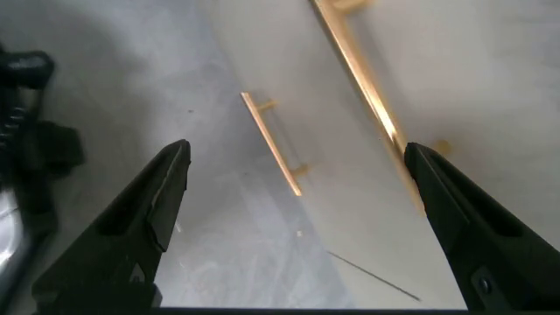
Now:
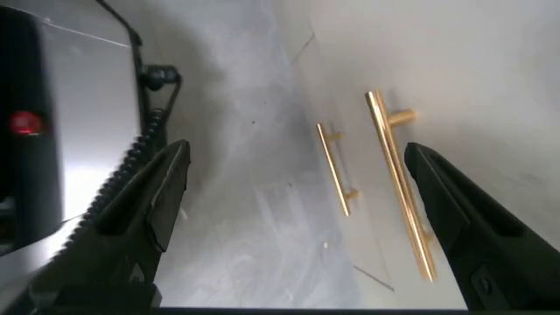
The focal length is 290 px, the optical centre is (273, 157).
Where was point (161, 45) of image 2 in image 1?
[63, 40]
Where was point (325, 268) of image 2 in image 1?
[303, 258]
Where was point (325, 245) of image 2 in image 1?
[299, 233]
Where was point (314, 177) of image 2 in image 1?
[272, 160]
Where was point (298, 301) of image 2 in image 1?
[279, 302]
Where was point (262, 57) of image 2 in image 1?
[187, 36]
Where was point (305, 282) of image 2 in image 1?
[283, 278]
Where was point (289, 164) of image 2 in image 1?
[240, 151]
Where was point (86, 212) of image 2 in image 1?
out of view
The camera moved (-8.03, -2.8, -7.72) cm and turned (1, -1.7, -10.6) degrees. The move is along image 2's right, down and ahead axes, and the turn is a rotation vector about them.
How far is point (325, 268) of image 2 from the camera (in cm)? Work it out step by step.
In image 1: (303, 258)
Lens distortion: small
Without the rotation = (303, 258) rotated by (-1, 1.7, 10.6) degrees = (292, 269)
Shift in x = 292 - 325 = -33 px
Pixels from centre = 292 - 273 = 19 px
Depth = (focal length * move right - pixels from centre * move ahead) / shift = (290 * (-8.03) - 19 * (-7.72)) / (-33) = (-2328.7 - (-146.68)) / (-33) = -2182.02 / (-33) = 66.1 cm
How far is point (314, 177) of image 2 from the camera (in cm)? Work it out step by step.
In image 1: (272, 160)
Lens distortion: small
Without the rotation = (272, 160) rotated by (-1, 1.7, 10.6) degrees = (280, 166)
Shift in x = 280 - 314 = -34 px
Pixels from centre = 280 - 273 = 7 px
Depth = (focal length * move right - pixels from centre * move ahead) / shift = (290 * (-8.03) - 7 * (-7.72)) / (-34) = (-2328.7 - (-54.04)) / (-34) = -2274.66 / (-34) = 66.9 cm
